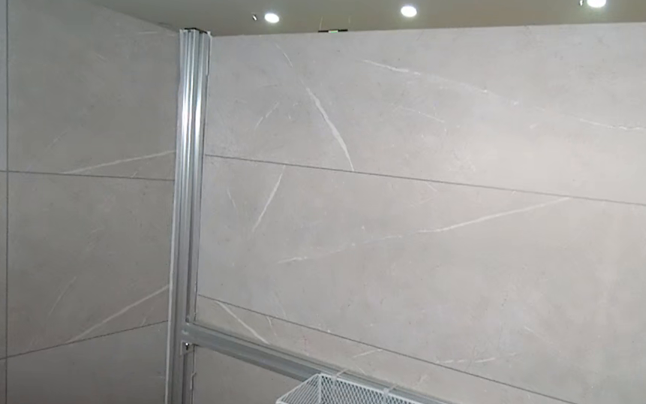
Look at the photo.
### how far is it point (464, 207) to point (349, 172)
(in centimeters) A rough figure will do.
20

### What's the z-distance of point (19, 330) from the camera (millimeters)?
834

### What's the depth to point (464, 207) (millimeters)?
684

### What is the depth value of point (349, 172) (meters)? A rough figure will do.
0.80

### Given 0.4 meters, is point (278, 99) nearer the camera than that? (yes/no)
No

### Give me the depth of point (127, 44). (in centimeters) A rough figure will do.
91

